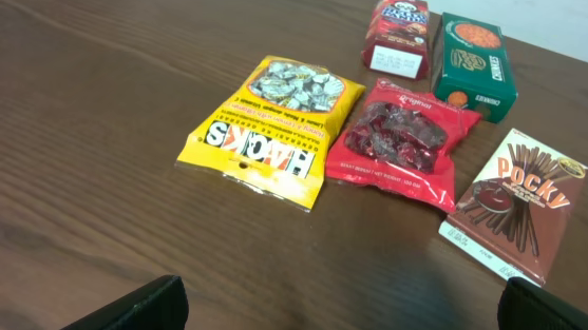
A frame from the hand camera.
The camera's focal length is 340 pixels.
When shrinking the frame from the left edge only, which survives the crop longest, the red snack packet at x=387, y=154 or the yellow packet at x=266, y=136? The red snack packet
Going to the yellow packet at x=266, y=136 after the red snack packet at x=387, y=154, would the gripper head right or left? Left
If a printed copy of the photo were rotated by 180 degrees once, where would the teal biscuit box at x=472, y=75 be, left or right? Left
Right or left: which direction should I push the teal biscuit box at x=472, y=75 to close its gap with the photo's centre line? Left
